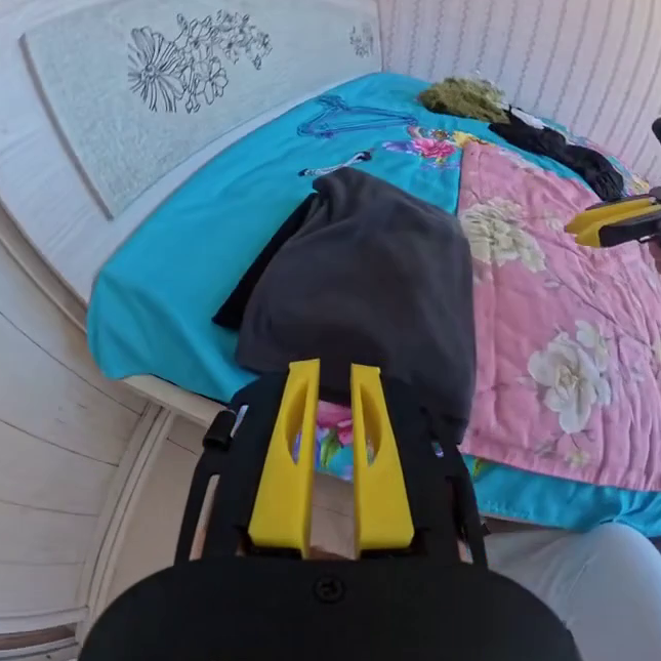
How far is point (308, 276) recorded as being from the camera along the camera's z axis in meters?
0.302

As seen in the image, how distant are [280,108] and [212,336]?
72.7cm

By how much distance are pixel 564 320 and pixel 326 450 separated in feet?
1.142

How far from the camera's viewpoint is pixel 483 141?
2.275 ft

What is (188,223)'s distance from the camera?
1.360 feet

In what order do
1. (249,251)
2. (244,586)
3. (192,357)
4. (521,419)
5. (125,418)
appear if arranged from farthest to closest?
1. (125,418)
2. (249,251)
3. (192,357)
4. (521,419)
5. (244,586)

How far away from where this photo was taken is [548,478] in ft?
0.781

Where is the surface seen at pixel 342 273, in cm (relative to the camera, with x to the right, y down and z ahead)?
(1.3, -6.1, 30.2)

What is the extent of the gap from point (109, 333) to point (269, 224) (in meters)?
0.289

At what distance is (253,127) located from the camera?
610 mm

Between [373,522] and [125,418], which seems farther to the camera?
[125,418]

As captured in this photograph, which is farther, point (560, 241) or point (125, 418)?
point (125, 418)

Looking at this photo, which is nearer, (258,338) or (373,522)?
(373,522)

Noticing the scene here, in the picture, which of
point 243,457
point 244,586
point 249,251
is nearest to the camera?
point 244,586

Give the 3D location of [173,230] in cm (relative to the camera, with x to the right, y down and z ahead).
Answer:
(-24.6, -16.2, 40.5)

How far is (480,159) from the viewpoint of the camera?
614 mm

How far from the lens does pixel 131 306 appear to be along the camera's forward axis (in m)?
0.348

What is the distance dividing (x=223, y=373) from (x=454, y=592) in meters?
0.302

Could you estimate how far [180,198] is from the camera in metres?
0.450

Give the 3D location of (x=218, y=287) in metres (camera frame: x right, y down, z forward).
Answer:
(-0.141, -0.056, 0.350)

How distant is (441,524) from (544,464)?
0.947 ft

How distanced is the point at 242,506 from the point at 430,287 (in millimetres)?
283

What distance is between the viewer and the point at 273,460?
0.075m
